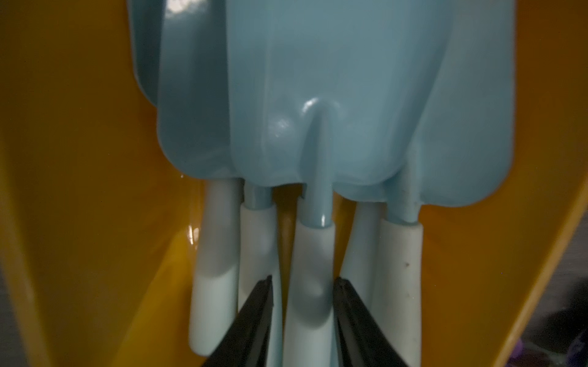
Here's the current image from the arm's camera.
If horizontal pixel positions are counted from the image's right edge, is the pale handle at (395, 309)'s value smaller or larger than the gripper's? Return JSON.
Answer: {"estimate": "smaller"}
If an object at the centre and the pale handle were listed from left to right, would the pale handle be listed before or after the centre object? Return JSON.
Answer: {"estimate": "after"}
